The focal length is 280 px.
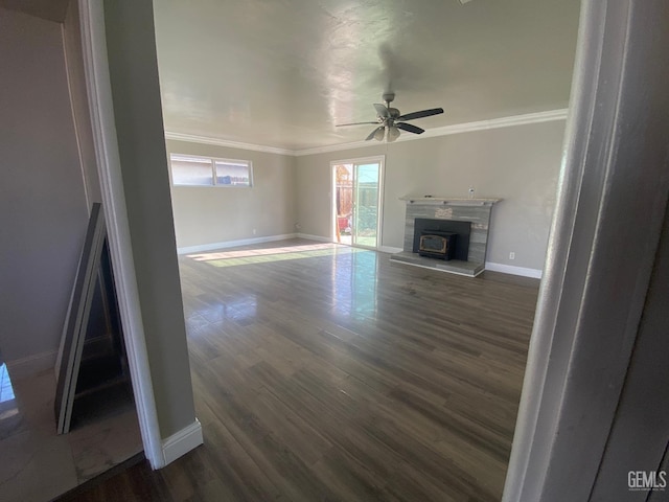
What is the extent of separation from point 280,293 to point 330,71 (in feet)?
8.81

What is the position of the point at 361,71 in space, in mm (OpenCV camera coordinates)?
(269, -1806, 2783)

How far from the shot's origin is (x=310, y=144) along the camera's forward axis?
6965mm

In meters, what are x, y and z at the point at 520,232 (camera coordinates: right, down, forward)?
(3.08, -0.30, 4.59)

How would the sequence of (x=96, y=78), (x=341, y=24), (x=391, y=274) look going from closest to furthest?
1. (x=96, y=78)
2. (x=341, y=24)
3. (x=391, y=274)

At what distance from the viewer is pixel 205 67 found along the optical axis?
274 cm

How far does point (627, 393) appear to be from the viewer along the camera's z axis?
33 cm

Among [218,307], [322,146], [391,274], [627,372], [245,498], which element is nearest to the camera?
[627,372]

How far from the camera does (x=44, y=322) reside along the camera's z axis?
81.7 inches

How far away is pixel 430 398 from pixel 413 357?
0.48 meters

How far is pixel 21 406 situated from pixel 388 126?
408 centimetres

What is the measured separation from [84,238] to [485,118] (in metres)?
5.41

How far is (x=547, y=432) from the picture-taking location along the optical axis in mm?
382

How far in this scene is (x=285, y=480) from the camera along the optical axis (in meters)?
1.34

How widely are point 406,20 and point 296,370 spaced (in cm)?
272

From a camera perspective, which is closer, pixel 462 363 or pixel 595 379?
pixel 595 379

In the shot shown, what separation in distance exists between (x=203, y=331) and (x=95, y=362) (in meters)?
0.82

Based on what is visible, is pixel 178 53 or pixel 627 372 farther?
pixel 178 53

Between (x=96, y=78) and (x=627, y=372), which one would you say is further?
(x=96, y=78)

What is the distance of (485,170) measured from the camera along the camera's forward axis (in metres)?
4.81

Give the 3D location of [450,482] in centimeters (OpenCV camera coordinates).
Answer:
(56, 113, 135)

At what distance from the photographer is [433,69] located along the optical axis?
2.74 metres

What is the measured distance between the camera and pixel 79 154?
2.03 metres
